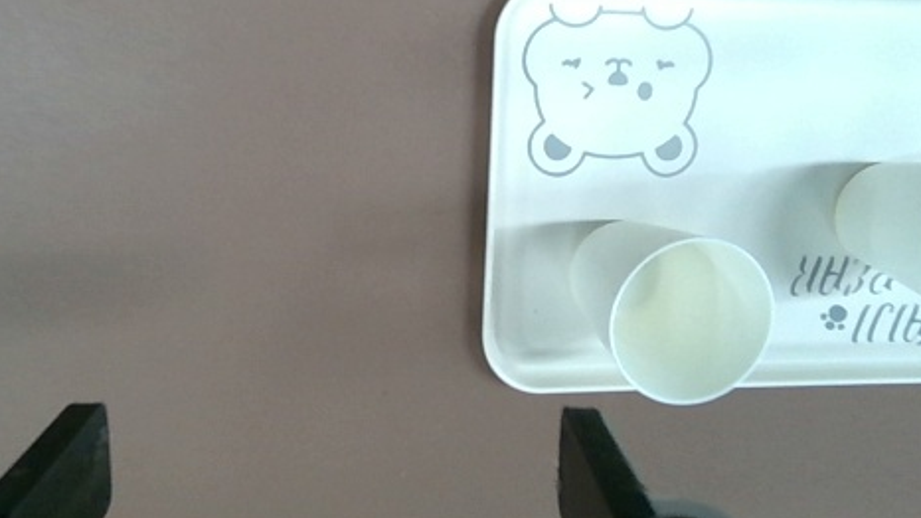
How far does the arm still need to advance before the fingertips are even with the tray at <791, 74>? A rough figure will do.
0.26 m
Sideways adjustment for the tray at <791, 74>? A rough figure will do.
Right: 0.23 m
Gripper frame: the tray at <791, 74>'s up/down offset from the tool axis? A rough figure will do.
Up: 0.09 m
